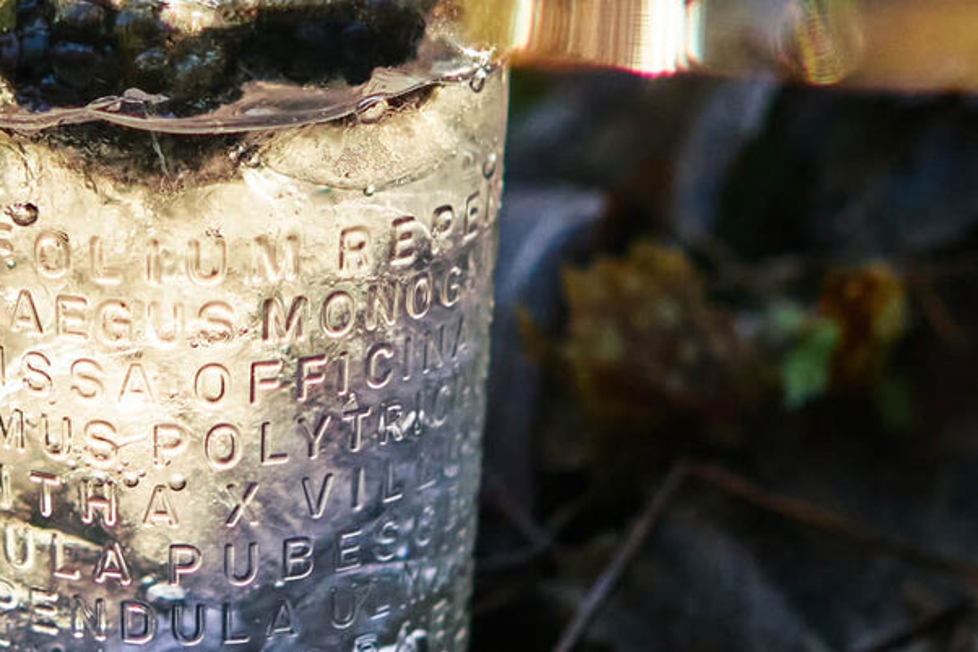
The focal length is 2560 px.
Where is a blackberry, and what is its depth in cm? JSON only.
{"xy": [108, 41], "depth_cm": 27.3}
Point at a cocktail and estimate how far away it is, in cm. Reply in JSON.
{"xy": [148, 335], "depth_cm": 28.4}
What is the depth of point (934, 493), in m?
0.38
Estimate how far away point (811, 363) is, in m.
0.38
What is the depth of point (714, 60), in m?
0.45
